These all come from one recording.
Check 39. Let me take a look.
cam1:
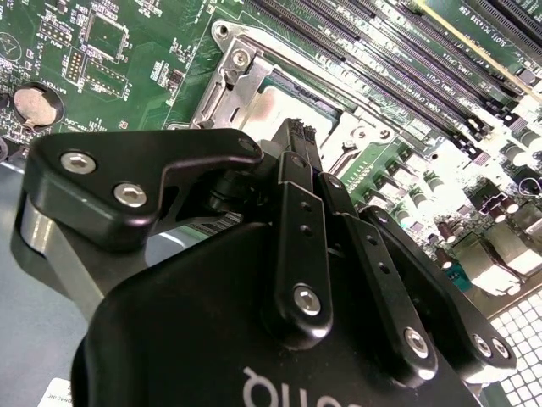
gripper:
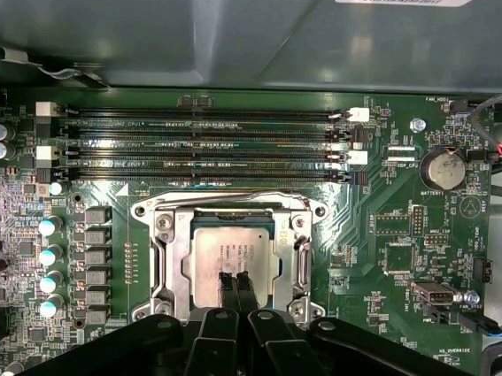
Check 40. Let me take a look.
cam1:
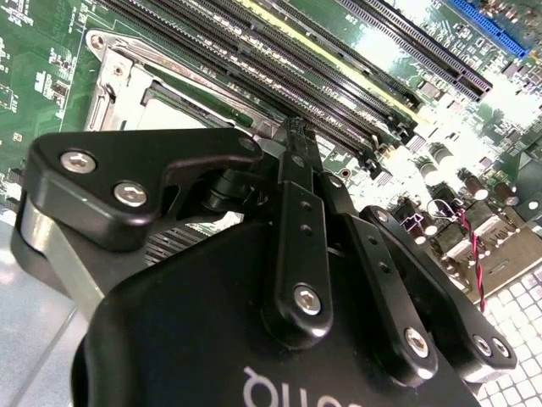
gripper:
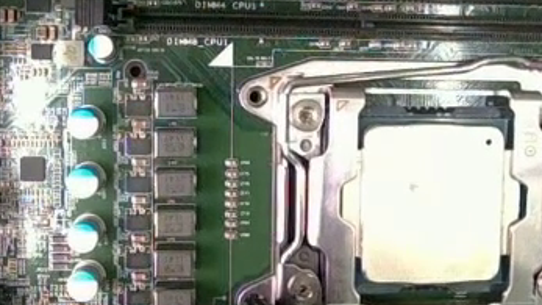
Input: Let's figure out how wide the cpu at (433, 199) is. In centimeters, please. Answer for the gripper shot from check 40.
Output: 4.0
